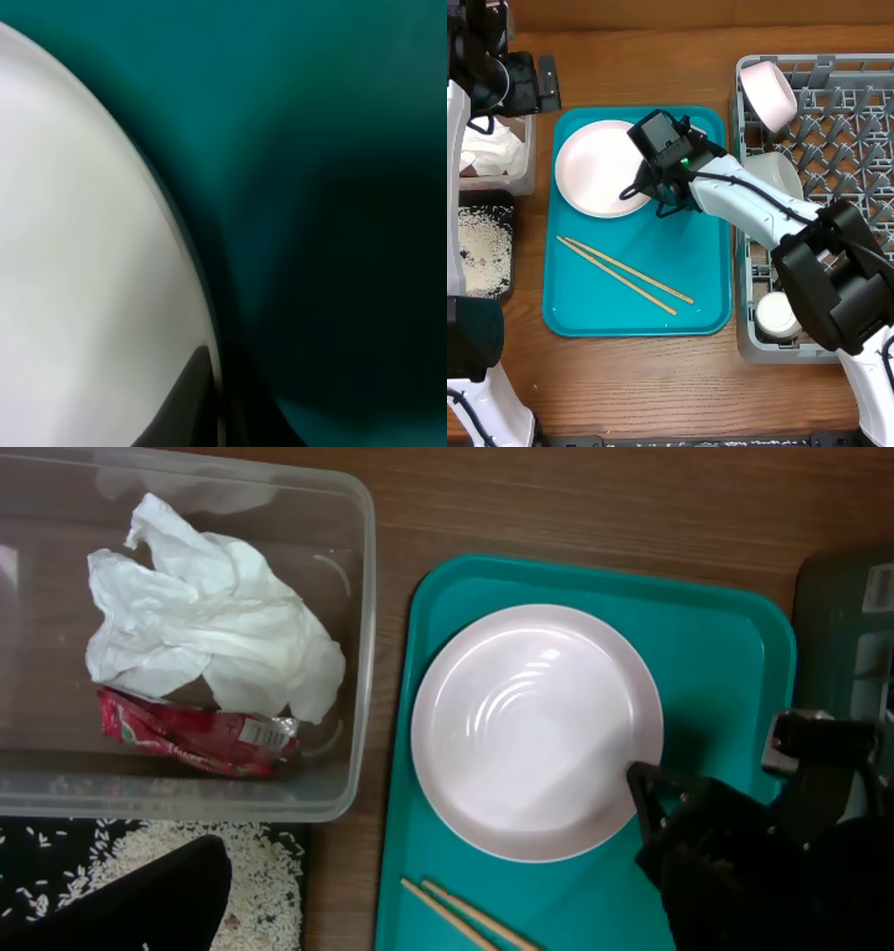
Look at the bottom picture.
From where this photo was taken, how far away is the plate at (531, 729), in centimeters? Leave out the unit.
34.4
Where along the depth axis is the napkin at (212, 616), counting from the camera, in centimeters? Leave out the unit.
29.2
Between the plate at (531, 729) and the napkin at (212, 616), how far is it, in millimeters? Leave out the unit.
235
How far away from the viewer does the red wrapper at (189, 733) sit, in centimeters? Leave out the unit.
30.5
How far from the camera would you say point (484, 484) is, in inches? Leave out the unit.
13.4
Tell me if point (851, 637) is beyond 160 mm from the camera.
Yep.
